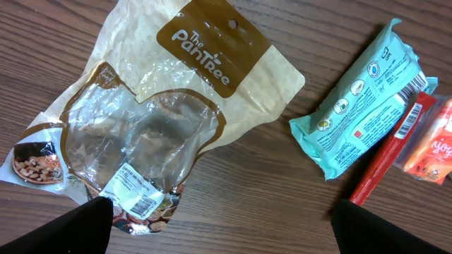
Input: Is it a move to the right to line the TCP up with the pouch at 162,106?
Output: No
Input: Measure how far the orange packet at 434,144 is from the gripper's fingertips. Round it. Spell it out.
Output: Twenty-two centimetres
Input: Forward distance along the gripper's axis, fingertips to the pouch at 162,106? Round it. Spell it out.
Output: Ten centimetres
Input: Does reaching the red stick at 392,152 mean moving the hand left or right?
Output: Right
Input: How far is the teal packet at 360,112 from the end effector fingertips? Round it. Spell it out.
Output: Sixteen centimetres
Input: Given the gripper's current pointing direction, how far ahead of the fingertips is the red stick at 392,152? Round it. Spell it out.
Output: Eleven centimetres
